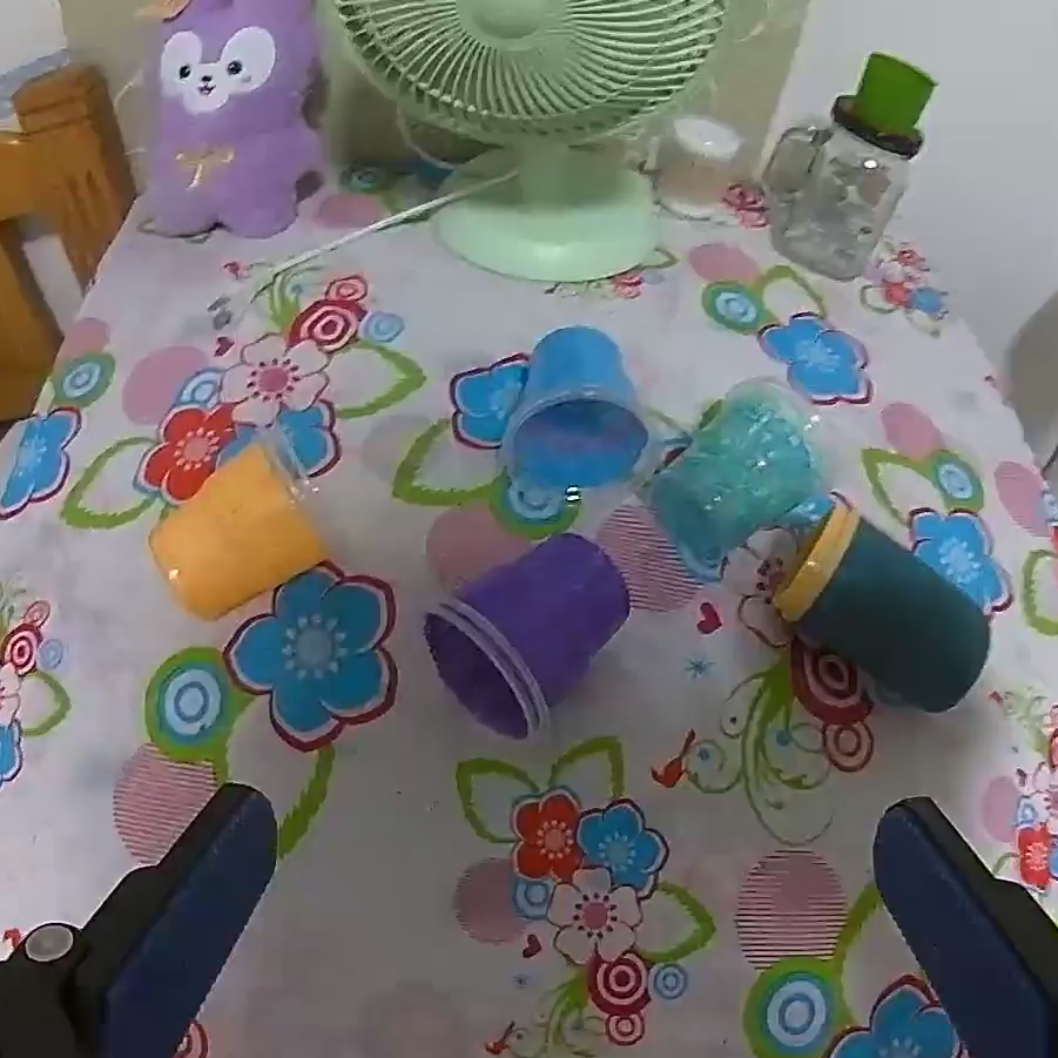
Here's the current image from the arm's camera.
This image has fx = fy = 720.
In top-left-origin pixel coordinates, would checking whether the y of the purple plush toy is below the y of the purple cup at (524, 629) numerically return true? Yes.
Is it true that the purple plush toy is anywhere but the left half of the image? No.
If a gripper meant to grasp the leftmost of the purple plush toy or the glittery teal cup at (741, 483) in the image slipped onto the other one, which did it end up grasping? The glittery teal cup.
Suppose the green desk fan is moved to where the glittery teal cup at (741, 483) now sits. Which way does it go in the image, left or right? Right.
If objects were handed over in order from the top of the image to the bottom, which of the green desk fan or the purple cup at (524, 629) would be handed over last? The purple cup.
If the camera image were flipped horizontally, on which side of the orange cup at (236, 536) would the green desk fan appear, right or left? Left.
